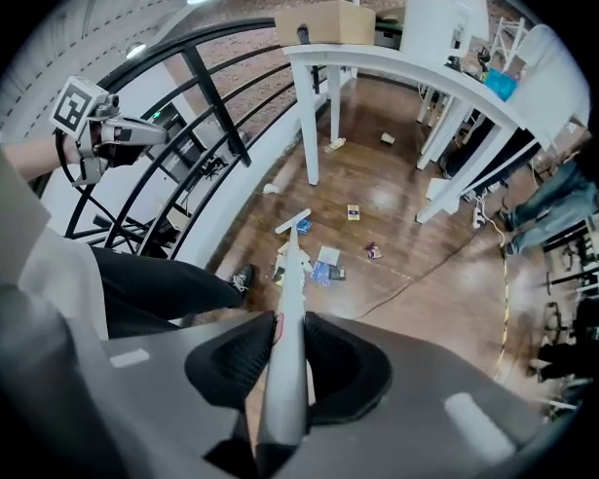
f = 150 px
Depth comparison between point (269, 257) and the spot seen at (285, 315): which is farther?
point (269, 257)
is the camera less than 40 cm away from point (412, 244)
True or false?
false
Using depth, how far is point (413, 304) from the spot seen at (285, 315)?
about 86.3 cm
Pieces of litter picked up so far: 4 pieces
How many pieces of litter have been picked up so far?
4 pieces
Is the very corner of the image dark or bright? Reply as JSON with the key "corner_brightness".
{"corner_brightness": "dark"}
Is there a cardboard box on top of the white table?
Yes, a cardboard box sits on top of the white table.
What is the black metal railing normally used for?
Stopping people from falling
Does point (251, 306) fall at a range of less than 40 cm from the camera? True or false?
false
